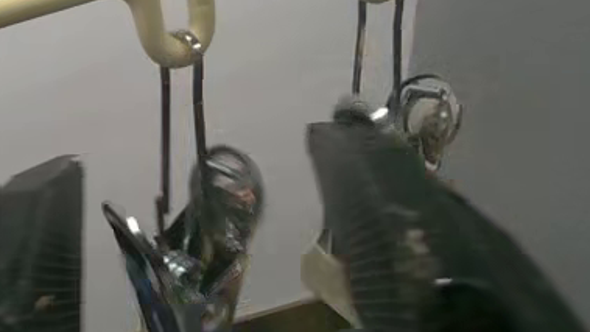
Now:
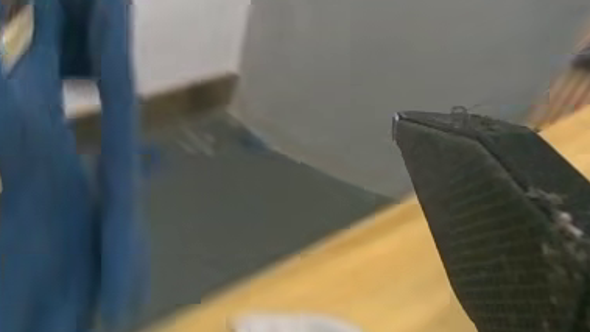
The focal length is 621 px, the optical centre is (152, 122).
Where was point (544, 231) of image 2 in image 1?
on the gripper
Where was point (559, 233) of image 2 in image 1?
on the gripper
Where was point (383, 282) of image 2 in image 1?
out of view
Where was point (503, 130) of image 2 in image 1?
on the gripper
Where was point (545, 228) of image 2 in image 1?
on the gripper
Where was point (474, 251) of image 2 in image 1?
on the gripper
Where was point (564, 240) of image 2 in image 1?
on the gripper
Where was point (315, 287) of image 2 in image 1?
out of view
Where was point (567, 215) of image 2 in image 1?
on the gripper
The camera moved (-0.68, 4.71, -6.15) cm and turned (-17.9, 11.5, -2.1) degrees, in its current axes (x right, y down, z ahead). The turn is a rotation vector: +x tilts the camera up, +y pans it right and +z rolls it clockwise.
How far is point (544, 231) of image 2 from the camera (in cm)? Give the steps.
Same point in image 1: it moves with the camera, so can't triangulate
Depth ≈ 6.7 cm
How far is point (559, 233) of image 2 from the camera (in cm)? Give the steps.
Same point in image 1: it moves with the camera, so can't triangulate
Depth ≈ 6.5 cm
